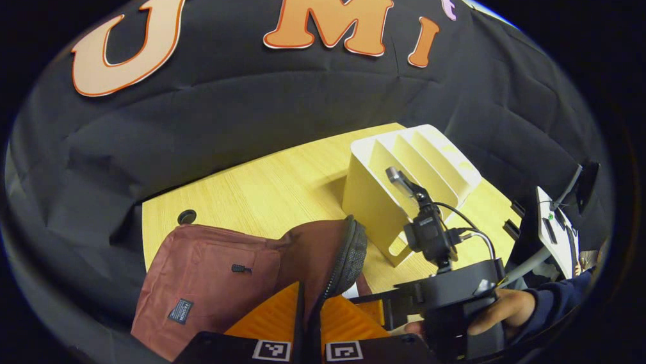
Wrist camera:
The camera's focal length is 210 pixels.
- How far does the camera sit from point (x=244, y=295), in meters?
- Approx. 0.263 meters.
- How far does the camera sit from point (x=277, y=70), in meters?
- Approx. 0.417 meters.
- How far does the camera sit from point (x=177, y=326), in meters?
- Approx. 0.175 meters.
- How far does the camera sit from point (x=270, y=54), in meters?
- Approx. 0.369 meters.
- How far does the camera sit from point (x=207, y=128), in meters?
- Approx. 0.435 meters.
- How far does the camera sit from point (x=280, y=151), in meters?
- Approx. 0.684 meters.
